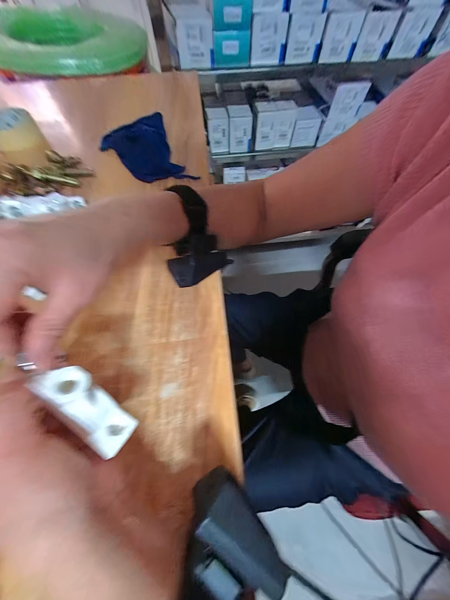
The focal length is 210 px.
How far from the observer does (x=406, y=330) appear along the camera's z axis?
17.7cm

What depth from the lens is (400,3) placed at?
1.649 ft

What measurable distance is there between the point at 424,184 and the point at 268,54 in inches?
27.76

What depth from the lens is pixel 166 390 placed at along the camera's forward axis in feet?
0.656

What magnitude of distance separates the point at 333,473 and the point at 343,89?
0.968m

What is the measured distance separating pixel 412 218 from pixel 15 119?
68.0 cm

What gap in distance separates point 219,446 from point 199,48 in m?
0.845

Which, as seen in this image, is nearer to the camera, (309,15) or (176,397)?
(176,397)

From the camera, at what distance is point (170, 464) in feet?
0.568

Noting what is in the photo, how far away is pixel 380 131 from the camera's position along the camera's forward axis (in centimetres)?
16.8

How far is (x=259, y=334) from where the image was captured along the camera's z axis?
0.534 metres

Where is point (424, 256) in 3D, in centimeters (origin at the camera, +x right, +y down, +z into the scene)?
(16.0, -3.5, 16.8)

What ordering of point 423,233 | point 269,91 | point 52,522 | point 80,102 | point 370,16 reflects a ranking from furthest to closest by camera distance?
point 269,91
point 80,102
point 370,16
point 423,233
point 52,522

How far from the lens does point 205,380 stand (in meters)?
0.203

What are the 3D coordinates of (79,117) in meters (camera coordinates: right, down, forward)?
(-0.445, -0.558, 0.639)

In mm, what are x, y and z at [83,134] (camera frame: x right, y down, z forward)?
(-463, -542, 681)

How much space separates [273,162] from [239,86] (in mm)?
269

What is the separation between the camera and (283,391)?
88.5cm

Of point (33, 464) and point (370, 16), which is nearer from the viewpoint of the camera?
point (33, 464)

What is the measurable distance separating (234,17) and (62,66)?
0.487m

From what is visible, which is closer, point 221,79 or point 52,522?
point 52,522

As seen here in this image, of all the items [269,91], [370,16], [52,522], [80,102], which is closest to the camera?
[52,522]

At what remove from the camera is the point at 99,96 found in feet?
1.952
